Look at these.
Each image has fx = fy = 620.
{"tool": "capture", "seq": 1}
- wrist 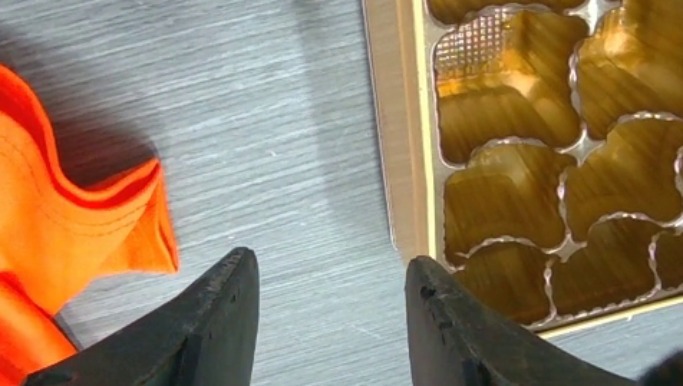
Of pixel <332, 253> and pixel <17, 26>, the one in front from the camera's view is pixel <17, 26>.
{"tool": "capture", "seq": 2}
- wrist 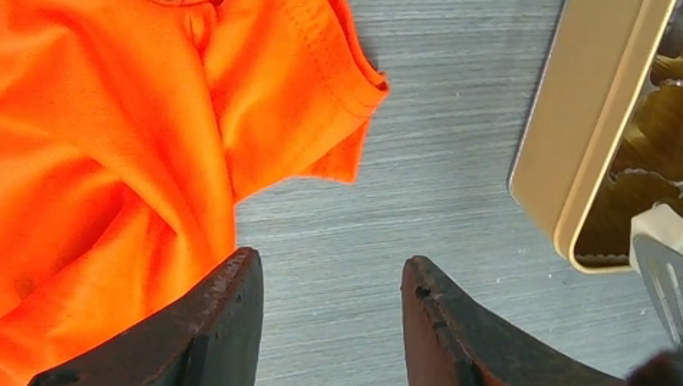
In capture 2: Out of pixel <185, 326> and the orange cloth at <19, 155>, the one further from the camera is the orange cloth at <19, 155>.
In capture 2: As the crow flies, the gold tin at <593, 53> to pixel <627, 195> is 7.9 centimetres.
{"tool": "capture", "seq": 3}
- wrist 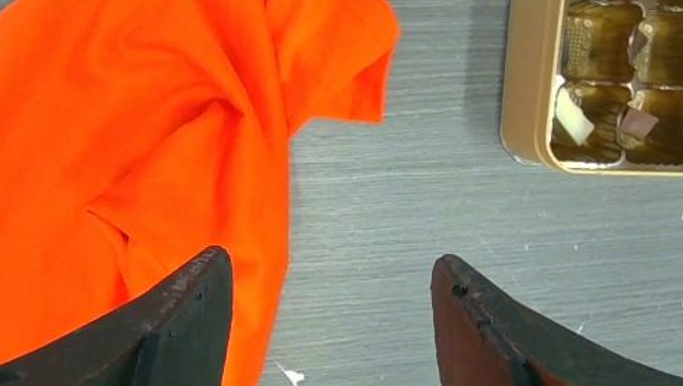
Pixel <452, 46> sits 36.5 centimetres from the camera.
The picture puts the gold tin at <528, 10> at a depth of 34.2 centimetres.
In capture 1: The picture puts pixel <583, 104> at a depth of 19.6 centimetres.
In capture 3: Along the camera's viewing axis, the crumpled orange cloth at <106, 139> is 32.6 centimetres out.
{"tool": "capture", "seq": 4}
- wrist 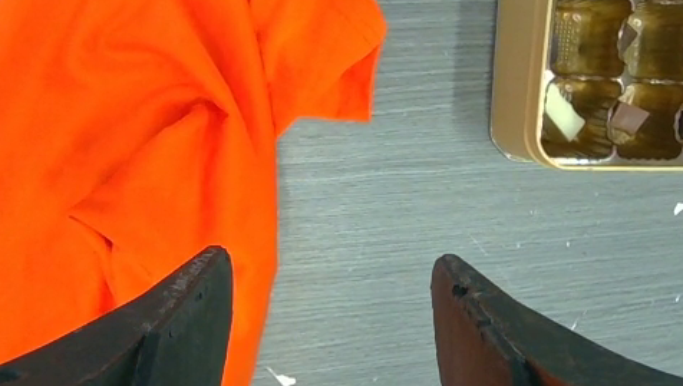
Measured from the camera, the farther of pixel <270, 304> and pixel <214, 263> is pixel <270, 304>.
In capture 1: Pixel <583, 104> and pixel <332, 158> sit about 9.2 centimetres from each other.
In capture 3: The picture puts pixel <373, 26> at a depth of 32.7 centimetres.
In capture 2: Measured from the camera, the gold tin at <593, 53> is 24.9 centimetres away.
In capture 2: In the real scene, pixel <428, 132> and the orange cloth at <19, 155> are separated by 17.1 centimetres, point to point.
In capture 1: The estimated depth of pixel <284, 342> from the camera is 29.9 centimetres.
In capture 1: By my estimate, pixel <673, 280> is 24.4 centimetres from the camera.
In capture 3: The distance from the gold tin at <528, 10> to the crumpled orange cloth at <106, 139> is 23.9 centimetres.
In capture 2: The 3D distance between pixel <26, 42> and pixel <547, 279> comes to 29.9 centimetres.
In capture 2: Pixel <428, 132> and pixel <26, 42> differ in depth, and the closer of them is pixel <26, 42>.
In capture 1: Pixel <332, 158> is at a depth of 23.9 centimetres.
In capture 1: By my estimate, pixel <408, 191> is 20.4 centimetres from the camera.
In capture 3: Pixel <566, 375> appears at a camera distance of 7.2 centimetres.
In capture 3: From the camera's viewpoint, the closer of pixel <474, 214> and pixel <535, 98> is pixel <535, 98>.
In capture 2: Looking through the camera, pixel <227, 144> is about 25.0 centimetres away.
